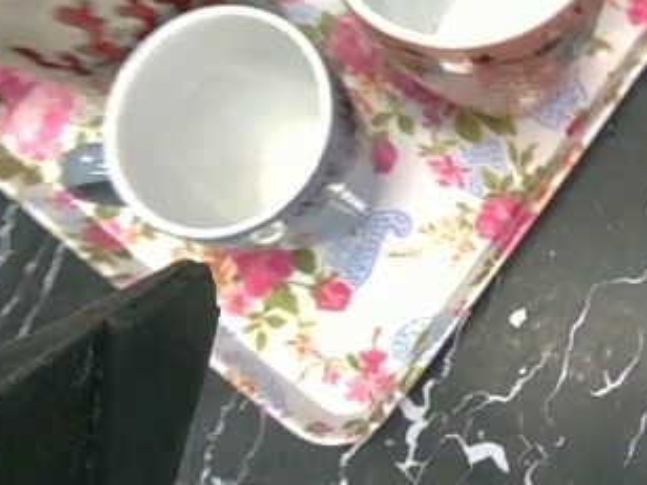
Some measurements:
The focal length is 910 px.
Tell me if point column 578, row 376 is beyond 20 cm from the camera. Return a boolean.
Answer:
True
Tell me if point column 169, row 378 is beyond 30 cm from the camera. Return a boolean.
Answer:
False
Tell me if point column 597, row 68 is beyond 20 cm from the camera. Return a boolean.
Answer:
True
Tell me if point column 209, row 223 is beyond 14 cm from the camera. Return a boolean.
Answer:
True
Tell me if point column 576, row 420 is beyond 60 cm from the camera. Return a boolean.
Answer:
False
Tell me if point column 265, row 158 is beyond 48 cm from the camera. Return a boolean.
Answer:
False
